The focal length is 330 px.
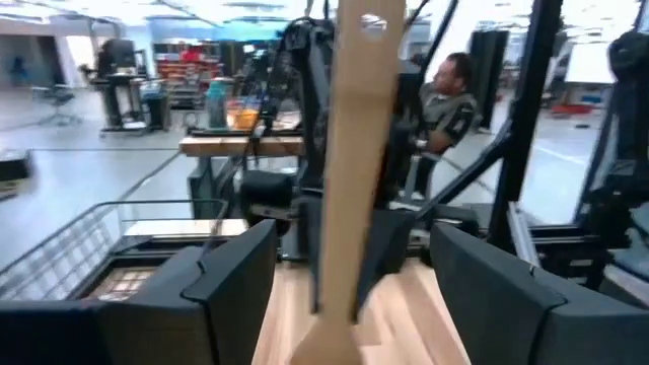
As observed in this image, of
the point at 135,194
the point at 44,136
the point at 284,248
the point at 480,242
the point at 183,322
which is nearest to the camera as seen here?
the point at 183,322

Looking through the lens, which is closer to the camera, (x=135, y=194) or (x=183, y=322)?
(x=183, y=322)

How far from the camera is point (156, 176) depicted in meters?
3.436

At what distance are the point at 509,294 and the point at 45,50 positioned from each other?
21.225ft

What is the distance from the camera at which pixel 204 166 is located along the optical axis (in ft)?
5.651

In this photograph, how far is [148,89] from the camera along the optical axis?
4.772 metres

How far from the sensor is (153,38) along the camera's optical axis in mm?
4606

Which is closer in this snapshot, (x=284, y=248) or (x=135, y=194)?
(x=284, y=248)

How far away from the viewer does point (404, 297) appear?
0.525 metres

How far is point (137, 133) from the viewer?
4995 mm

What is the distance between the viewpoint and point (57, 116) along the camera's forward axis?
16.035 ft

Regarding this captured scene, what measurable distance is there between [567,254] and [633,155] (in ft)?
0.707

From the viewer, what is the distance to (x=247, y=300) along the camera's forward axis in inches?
3.20

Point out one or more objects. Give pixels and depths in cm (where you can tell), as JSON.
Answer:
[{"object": "utensil", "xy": [360, 152], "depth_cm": 14.9}, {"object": "person", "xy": [446, 85]}]

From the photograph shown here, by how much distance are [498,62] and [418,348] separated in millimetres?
3682

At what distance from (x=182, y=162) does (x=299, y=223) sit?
13.145 feet

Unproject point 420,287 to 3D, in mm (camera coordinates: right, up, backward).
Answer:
(157, -172, -550)

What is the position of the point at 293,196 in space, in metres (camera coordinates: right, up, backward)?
(-0.026, -0.009, -0.263)
